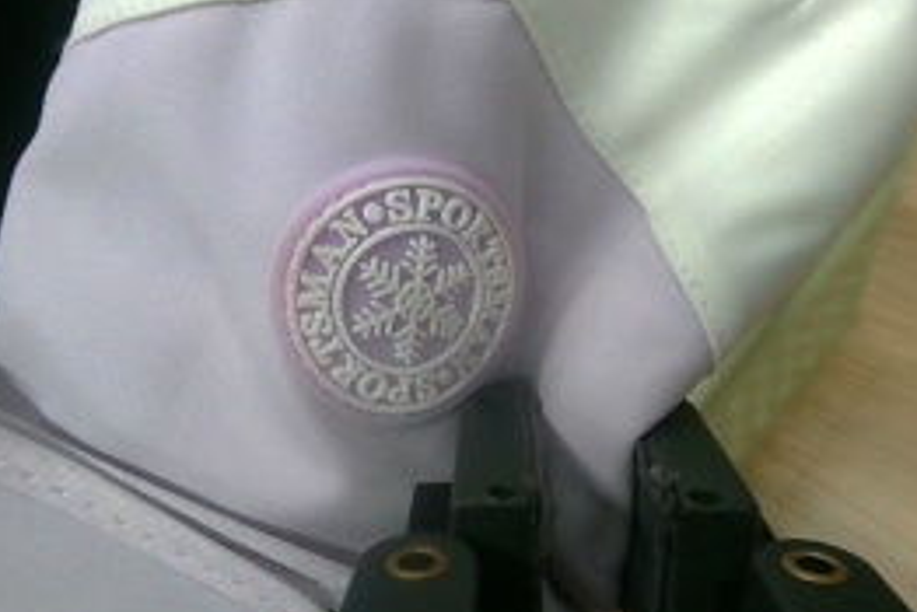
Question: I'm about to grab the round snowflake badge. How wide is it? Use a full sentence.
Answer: To fit around the round snowflake badge, the fingers should spread 2.8 cm.

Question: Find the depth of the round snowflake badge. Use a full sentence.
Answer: Measured from the camera, the round snowflake badge is 9.0 cm away.

